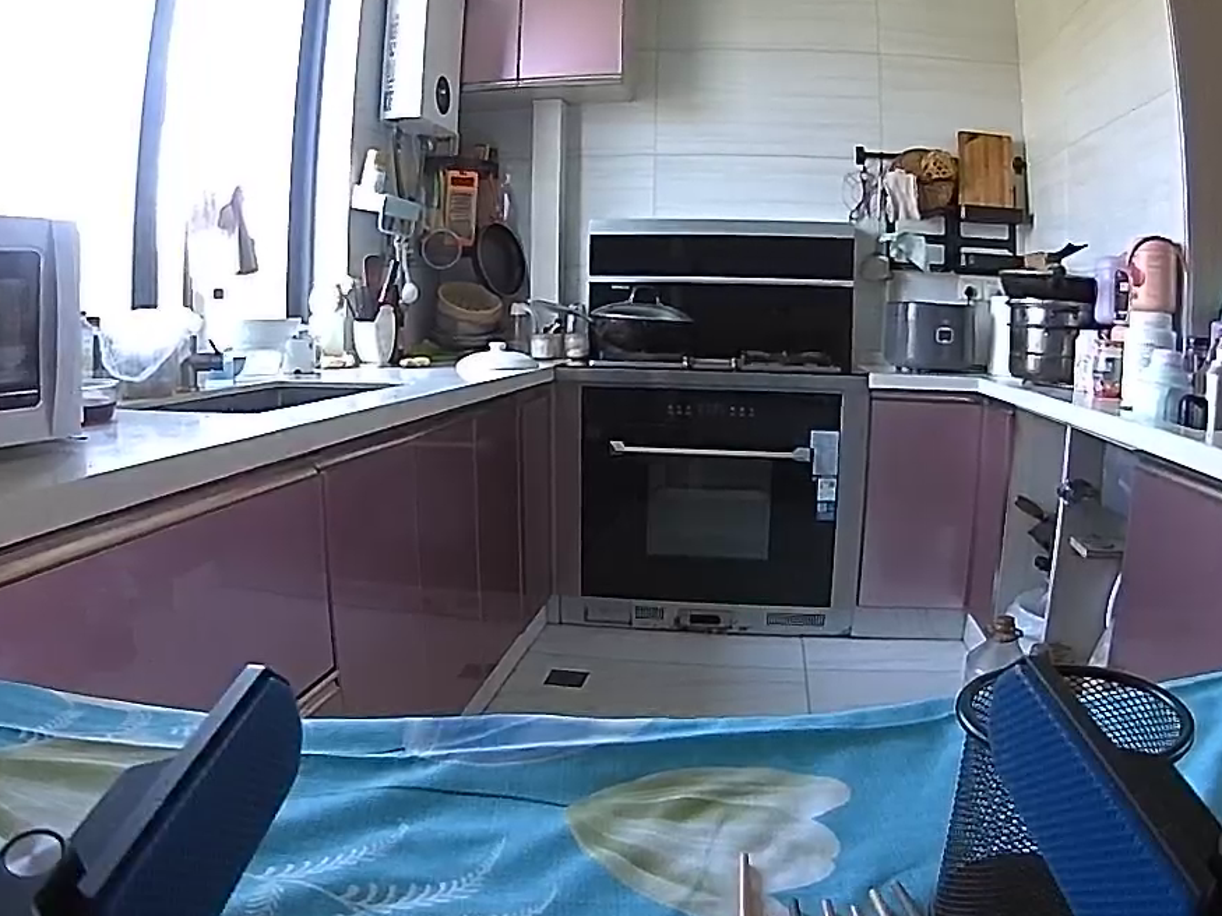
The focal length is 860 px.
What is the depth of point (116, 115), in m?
1.459
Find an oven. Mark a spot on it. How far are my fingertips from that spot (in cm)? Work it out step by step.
Where the fingertips would meet: at (641, 651), depth: about 13.1 cm
Oven: at (717, 485), depth: about 247.6 cm
Forward = object depth - fingertip depth = 247.6 - 13.1 = 234.5 cm
Right of the fingertips: about 21.3 cm
Down from the fingertips: about 13.4 cm
Distance = sqrt(forward^2 + right^2 + down^2) = sqrt(234.5^2 + 21.3^2 + 13.4^2) = 235.8 cm
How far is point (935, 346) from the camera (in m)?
2.507
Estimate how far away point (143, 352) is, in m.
1.375
